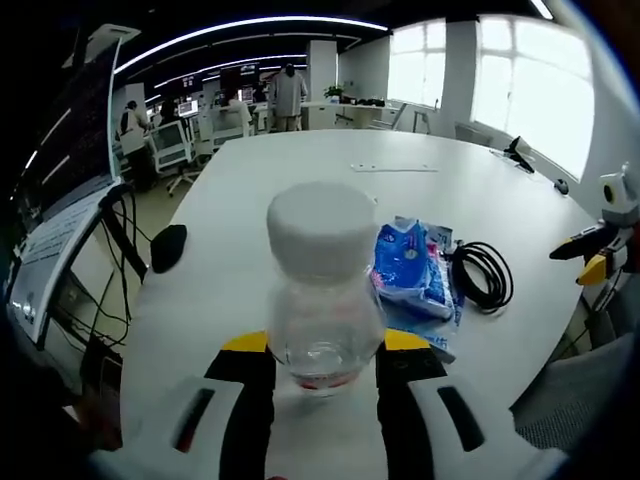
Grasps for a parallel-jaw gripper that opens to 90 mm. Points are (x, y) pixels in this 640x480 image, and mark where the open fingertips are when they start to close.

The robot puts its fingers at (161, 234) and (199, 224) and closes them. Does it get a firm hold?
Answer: No

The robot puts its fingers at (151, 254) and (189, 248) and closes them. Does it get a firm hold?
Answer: Yes

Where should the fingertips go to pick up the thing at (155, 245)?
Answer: [[150, 262], [185, 253]]

